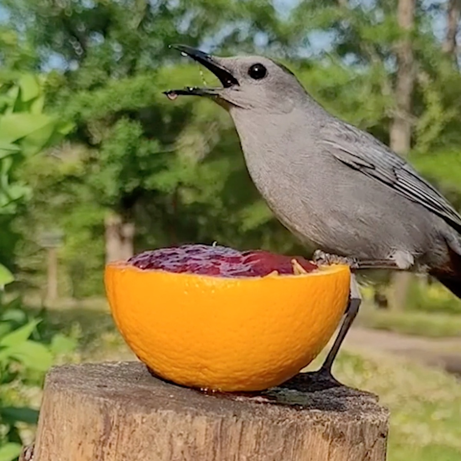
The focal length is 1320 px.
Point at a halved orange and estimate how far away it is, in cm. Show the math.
Location: (226, 322)
Endpoints: (114, 319), (337, 324)
Size in the image = sqrt((337 - 114)**2 + (324 - 319)**2) = 223 px
Actual size ~ 7.1 cm
Distance = focal length * actual size / size in the image = 1320 * 7.1 / 223 = 42.0 cm
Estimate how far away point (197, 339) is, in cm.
41.7
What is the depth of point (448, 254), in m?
0.549
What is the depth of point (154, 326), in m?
0.421
